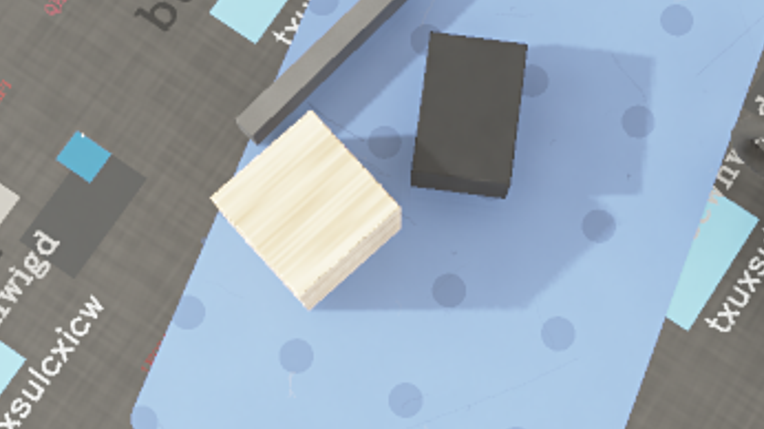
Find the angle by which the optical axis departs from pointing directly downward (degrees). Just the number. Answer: 10
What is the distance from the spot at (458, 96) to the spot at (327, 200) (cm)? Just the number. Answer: 8
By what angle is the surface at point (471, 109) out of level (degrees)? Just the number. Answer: 0
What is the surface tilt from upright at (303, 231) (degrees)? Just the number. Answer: 90
